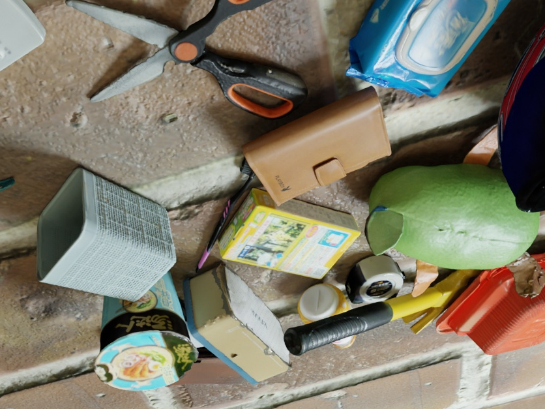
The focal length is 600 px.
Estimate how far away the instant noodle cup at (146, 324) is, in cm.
67.0
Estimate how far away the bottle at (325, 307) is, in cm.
78.7
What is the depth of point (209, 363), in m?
0.83
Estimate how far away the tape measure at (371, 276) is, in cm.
76.6
